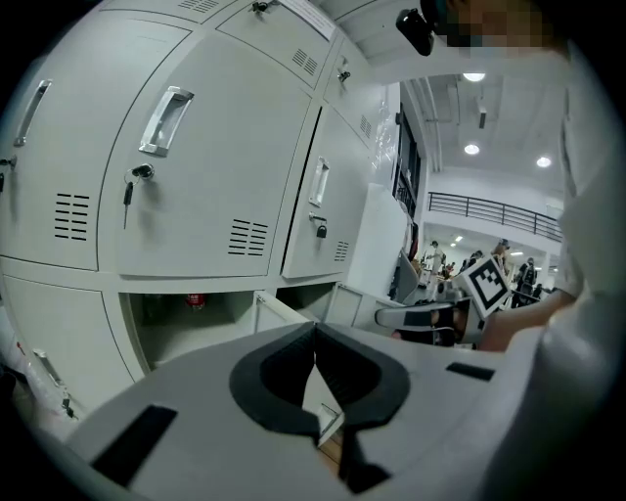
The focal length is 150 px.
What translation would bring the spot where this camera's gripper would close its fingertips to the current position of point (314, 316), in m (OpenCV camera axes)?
(-0.003, 0.238, 0.501)

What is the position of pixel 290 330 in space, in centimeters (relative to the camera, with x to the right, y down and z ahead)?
(-1.5, 5.3, 9.0)

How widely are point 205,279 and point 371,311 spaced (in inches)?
17.50

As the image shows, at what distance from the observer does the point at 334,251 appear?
1.384ft

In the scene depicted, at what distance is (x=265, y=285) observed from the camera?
29.8 cm

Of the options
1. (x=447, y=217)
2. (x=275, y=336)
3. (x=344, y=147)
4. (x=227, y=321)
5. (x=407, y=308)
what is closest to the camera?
(x=275, y=336)

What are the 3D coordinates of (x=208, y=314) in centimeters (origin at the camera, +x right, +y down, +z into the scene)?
(-35.5, 22.1, 41.9)

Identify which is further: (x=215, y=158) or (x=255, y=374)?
(x=215, y=158)

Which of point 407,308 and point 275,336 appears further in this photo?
point 407,308

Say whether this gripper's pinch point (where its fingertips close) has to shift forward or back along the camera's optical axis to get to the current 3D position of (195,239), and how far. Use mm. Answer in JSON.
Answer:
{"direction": "forward", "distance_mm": 76}

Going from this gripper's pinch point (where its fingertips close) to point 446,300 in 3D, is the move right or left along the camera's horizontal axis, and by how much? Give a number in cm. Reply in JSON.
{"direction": "right", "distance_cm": 18.9}

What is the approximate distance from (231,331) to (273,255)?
1.027ft

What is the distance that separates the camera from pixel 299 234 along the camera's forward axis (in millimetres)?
303

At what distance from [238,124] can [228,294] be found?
1.649 feet

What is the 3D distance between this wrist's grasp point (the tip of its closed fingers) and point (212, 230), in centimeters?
20.5

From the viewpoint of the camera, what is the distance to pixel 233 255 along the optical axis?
23.6 cm

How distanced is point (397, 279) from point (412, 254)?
1.909 m

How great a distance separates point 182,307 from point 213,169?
0.481 m

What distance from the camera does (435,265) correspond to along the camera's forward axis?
3.958 m

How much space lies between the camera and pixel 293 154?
27.0cm

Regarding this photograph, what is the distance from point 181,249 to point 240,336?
34.4cm

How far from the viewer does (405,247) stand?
6.866 ft

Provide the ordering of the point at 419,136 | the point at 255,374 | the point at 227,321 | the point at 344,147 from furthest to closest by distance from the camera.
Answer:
the point at 419,136, the point at 227,321, the point at 344,147, the point at 255,374

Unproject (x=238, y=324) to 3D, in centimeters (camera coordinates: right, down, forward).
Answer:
(-24.1, 24.0, 41.7)

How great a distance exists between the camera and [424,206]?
16.017 ft

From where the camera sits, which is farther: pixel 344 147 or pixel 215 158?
pixel 344 147

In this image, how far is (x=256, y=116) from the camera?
0.196 m
